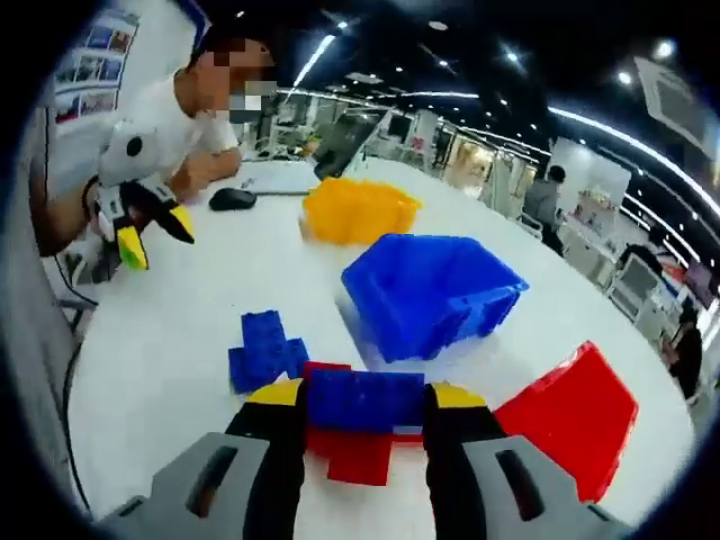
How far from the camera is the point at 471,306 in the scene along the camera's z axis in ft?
0.556

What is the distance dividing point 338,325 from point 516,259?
19.28 inches

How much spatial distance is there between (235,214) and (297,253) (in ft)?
0.590

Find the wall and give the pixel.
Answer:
(146, 63)

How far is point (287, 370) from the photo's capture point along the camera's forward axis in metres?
0.144

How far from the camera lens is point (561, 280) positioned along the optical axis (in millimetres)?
473

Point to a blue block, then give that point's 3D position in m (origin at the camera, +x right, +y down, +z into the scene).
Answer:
(366, 396), at (0.000, 0.061, 0.105)

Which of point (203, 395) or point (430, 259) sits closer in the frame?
point (203, 395)

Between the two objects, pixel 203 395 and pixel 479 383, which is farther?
pixel 479 383

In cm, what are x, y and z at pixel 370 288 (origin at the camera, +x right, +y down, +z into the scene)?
(0.5, 1.5, 21.6)

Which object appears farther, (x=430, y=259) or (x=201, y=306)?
(x=430, y=259)

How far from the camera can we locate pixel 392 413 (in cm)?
10.0

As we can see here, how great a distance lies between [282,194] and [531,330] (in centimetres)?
55.6

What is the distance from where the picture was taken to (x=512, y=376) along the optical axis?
8.08 inches

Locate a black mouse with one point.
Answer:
[233, 199]

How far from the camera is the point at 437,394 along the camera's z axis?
0.093 metres

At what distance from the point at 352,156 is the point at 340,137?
0.588 ft

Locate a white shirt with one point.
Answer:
[169, 129]

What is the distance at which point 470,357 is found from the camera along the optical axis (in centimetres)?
22.3

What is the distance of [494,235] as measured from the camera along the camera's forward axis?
0.613 meters

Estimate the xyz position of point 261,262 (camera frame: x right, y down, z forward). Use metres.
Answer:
(-0.134, -0.012, 0.285)
